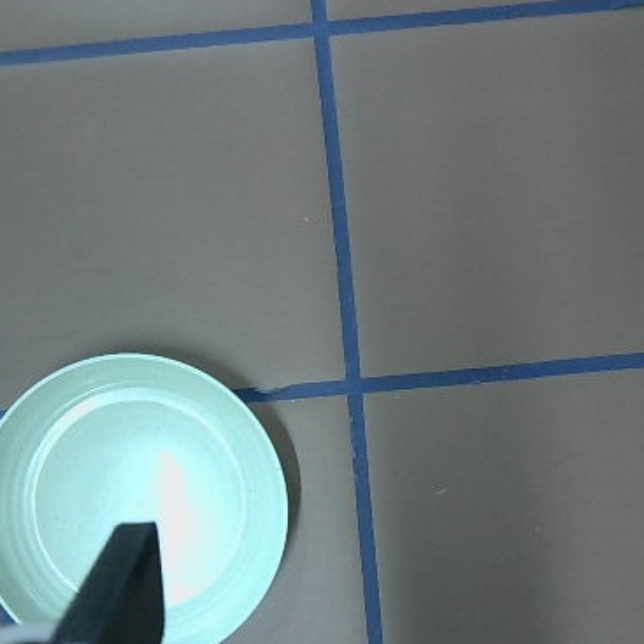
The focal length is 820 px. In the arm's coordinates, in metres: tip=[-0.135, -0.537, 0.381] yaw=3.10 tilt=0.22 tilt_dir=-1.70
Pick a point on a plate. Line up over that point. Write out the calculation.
Plate: at (134, 509)
Where the gripper would land: (369, 407)
Offset right in the image ≈ -0.152 m
Offset up in the image ≈ -0.063 m
Image right, in the arm's axes = (cos(yaw), sin(yaw)) = (cos(3.10), sin(3.10)) = (-0.999, 0.042)
Image up, in the arm's axes = (-sin(yaw), cos(yaw)) = (-0.042, -0.999)
Move = offset right × image right + offset up × image up = -0.152 × (-0.999, 0.042) + (-0.063) × (-0.042, -0.999) = (0.154, 0.057) m
Goal = tip + move = (-0.135, -0.537) + (0.154, 0.057) = (0.019, -0.480) m
Length of the move = √(0.154² + 0.057²) = 0.164 m
Lined up already (within 0.02 m)? 0.164 ≥ 0.02, so no
